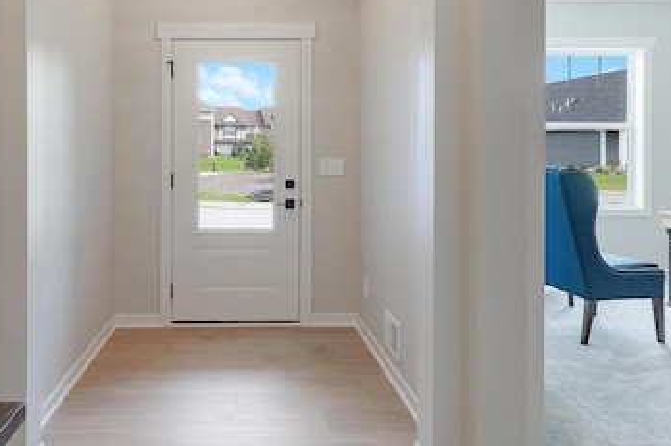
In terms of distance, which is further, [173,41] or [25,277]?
[173,41]

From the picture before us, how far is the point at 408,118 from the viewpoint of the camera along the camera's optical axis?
10.3 ft

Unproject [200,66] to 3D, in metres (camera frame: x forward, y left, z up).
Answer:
(4.22, 0.93, 1.09)

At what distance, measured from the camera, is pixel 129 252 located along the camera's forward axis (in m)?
4.32

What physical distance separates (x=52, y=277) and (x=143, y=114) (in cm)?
166

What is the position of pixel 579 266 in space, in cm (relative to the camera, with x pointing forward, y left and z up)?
(426, -151, -25)

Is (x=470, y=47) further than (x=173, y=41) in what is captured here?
No

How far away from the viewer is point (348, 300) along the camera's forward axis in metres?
4.56

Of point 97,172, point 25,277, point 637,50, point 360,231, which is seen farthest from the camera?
point 637,50

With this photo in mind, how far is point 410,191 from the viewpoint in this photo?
10.4ft

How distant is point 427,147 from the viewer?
2.40 meters

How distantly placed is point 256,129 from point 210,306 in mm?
1282

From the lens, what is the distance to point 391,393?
11.1 ft

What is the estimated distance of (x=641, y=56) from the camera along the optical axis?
20.4 feet

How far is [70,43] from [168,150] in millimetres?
1299

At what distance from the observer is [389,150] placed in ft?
11.7

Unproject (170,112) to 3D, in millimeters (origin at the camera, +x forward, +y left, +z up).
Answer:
(4234, 1150, 767)

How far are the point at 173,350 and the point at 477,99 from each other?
2520mm

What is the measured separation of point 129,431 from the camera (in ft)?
9.14

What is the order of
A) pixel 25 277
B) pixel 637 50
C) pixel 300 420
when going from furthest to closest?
pixel 637 50, pixel 300 420, pixel 25 277

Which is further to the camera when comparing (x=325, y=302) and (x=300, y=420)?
(x=325, y=302)

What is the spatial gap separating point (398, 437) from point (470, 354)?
27.7 inches

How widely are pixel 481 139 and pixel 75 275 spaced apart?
2.28 metres
